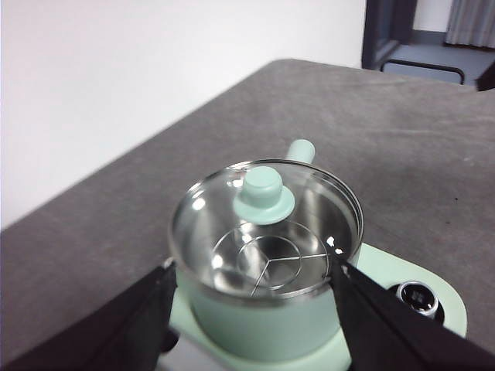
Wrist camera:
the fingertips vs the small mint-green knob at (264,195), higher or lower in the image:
Lower.
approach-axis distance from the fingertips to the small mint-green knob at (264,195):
0.139 meters.
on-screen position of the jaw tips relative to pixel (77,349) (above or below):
Above.
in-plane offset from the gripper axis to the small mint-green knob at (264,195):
0.008 meters right, then 0.028 meters down.
